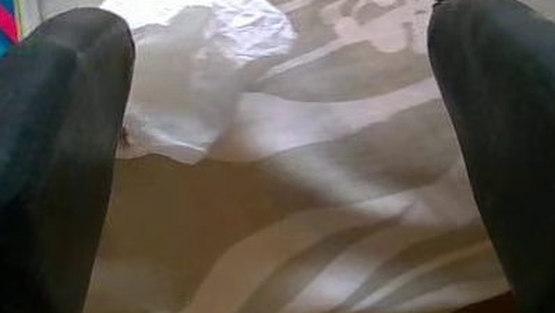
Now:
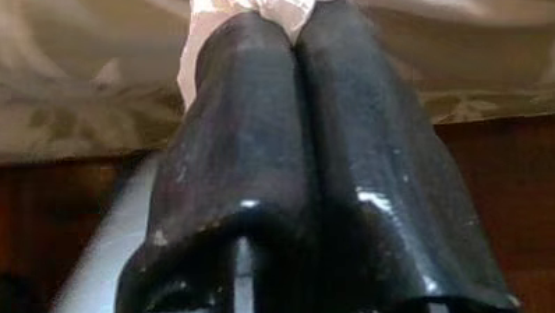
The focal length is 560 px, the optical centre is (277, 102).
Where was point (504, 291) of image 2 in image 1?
on the gripper
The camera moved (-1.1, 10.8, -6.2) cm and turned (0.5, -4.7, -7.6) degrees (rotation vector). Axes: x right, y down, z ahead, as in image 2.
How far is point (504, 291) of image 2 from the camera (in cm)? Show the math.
Match in image 1: it moves with the camera, so can't triangulate
Depth ~ 6.7 cm
